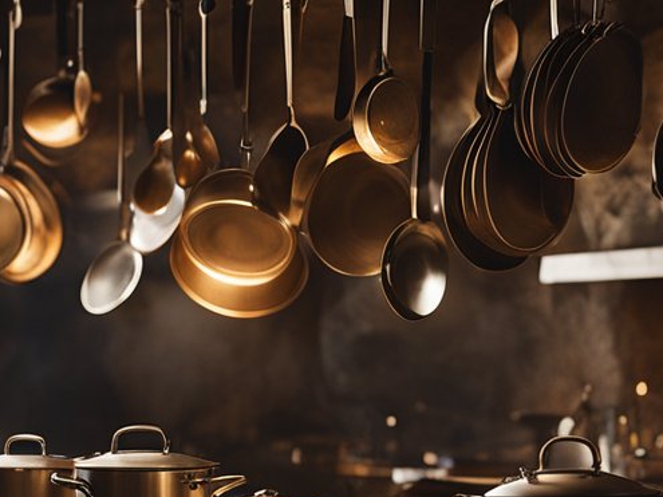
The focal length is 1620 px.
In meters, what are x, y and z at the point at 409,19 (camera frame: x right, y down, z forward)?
(0.33, -0.99, 7.13)

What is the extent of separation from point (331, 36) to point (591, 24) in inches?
169

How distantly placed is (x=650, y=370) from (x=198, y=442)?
2.63 metres

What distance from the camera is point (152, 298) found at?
344 inches

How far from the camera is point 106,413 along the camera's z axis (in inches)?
347

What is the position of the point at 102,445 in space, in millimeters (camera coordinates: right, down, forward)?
(-1225, 1051, 8595)

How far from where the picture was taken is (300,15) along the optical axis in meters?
3.91

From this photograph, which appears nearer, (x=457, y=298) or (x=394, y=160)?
(x=394, y=160)

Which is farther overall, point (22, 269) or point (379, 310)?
point (379, 310)

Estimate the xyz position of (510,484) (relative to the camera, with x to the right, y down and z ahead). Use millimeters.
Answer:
(294, 387, 2658)

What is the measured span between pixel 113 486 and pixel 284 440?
18.0ft

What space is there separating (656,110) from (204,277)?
3.06m

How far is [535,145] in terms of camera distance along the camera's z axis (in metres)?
3.32

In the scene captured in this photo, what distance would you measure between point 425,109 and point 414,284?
466 mm

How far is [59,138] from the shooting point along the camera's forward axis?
16.4 ft

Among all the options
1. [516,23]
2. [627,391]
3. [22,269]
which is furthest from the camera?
[627,391]

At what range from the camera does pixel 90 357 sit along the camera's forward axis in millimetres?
8727

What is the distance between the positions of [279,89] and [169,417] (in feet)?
6.55

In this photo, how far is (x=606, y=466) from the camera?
20.9 ft

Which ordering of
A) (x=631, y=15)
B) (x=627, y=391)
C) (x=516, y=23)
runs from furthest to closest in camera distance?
(x=627, y=391) → (x=631, y=15) → (x=516, y=23)

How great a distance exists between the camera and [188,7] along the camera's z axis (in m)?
7.32

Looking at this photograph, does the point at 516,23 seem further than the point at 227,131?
No

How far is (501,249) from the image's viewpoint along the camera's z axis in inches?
140
